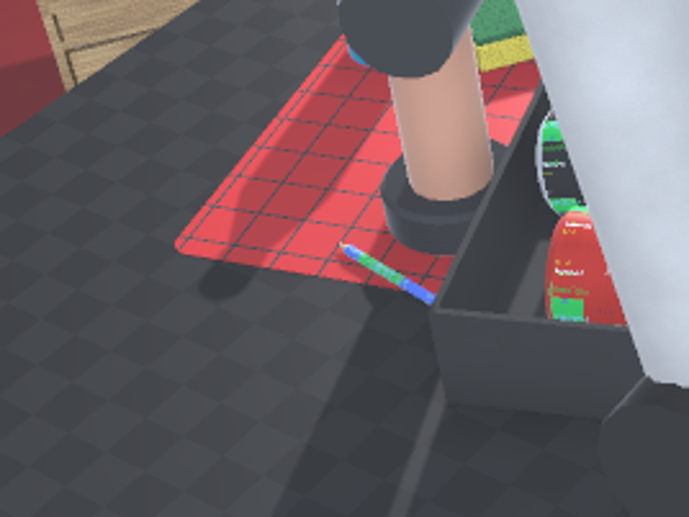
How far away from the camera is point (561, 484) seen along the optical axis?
3.710 ft

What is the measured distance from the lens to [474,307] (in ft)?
4.02

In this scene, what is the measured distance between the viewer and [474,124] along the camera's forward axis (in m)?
1.28

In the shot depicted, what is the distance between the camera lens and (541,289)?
1.27 metres

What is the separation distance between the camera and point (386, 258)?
133.1 centimetres
